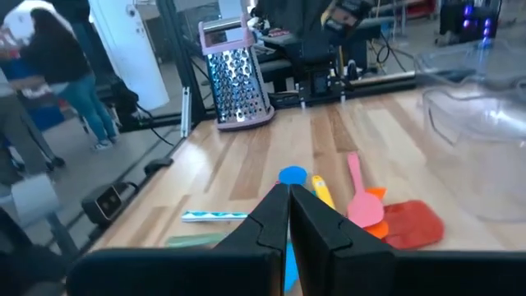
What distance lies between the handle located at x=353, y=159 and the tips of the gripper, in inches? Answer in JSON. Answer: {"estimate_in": 14.1}
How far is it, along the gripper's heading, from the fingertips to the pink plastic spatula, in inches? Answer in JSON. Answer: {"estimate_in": 6.6}
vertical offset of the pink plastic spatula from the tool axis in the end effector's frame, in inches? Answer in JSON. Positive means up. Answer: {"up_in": -4.4}
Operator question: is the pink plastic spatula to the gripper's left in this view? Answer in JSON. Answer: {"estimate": false}
